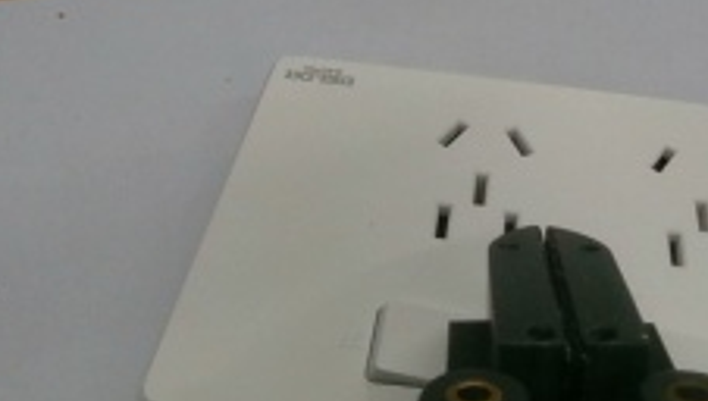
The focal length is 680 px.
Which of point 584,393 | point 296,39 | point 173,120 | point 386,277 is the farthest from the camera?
point 296,39

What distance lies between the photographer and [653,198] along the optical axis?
4.97 inches

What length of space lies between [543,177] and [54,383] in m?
0.102

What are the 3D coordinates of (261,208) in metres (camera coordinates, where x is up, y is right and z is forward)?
(-0.002, -0.016, 0.131)

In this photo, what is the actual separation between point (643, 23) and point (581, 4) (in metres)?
0.021

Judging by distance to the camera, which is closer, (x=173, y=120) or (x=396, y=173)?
(x=396, y=173)

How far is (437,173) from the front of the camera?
0.134 meters

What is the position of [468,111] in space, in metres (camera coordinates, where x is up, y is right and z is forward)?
(0.019, 0.025, 0.145)

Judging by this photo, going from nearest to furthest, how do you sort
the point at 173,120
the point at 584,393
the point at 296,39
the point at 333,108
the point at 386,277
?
the point at 584,393, the point at 386,277, the point at 333,108, the point at 173,120, the point at 296,39

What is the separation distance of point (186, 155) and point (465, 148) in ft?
0.238

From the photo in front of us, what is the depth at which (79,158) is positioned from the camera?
17.6 centimetres

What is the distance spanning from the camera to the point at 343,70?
0.155m

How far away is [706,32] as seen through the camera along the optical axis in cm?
20.0

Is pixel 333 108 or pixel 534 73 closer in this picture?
pixel 333 108

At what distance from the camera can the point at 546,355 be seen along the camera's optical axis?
0.244ft

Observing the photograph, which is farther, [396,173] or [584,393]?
[396,173]

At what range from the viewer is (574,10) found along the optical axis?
209 mm

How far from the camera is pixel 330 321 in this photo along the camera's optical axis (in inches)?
4.48

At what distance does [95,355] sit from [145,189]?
4.3 centimetres

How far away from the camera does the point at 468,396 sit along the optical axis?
71 mm

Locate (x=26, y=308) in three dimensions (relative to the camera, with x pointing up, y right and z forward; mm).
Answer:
(-22, -65, 149)

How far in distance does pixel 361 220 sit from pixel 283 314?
0.023 meters

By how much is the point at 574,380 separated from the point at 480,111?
80mm
